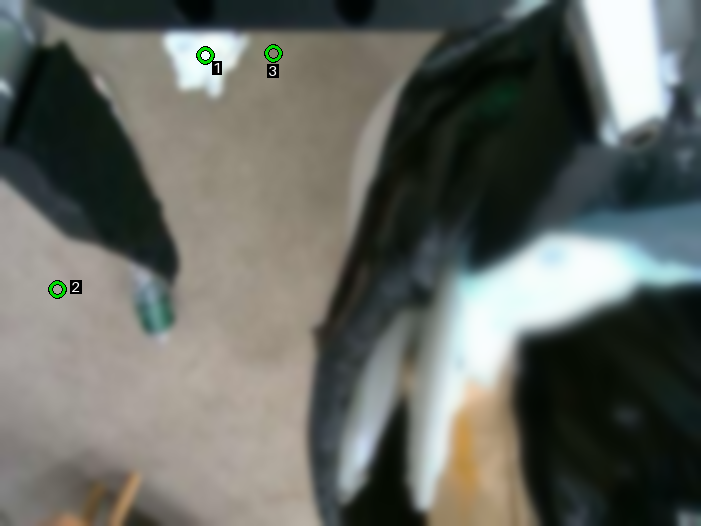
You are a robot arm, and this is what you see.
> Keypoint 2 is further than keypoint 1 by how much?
approximately 25.8 cm
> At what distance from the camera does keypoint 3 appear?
approximately 46.6 cm
